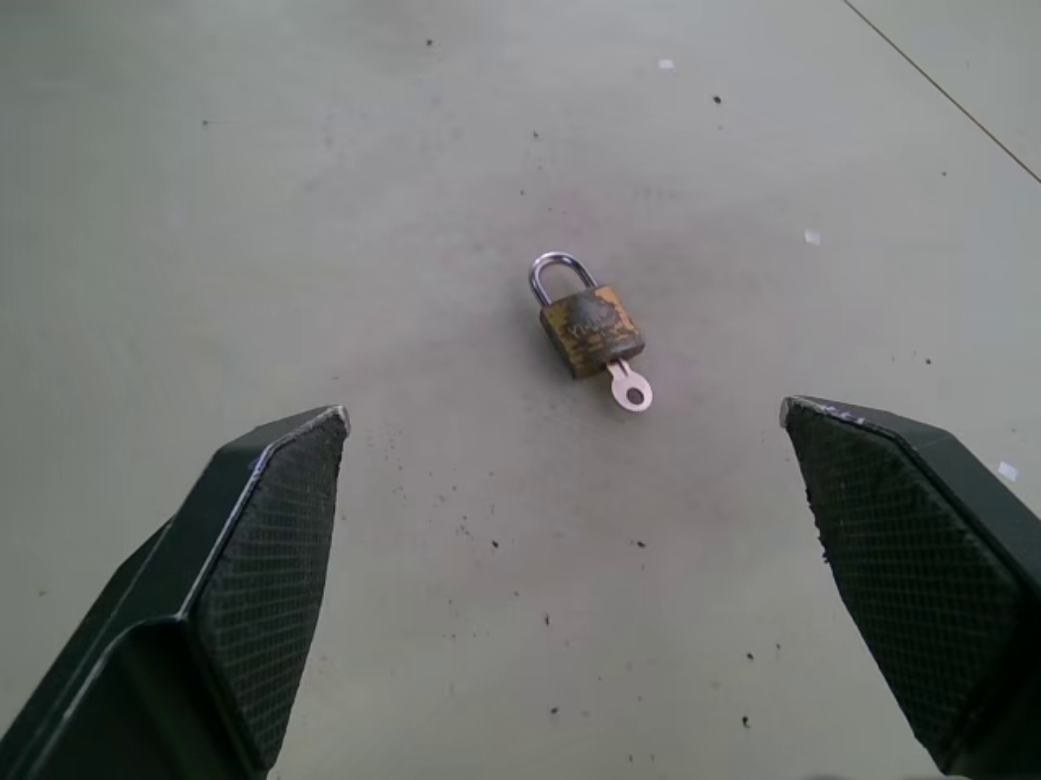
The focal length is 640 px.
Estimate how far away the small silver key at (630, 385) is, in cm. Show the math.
Physical size ≈ 1.6 cm
Edges: (626, 360), (635, 411)
Size in the image = √((635 - 626)² + (411 - 360)²) = 52 px
Distance from the camera = focal length × physical size / size in the image = 640 × 1.6 / 52 = 19.7 cm
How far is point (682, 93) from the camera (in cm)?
25.4
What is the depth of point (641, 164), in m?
0.236
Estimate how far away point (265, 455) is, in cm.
7.3
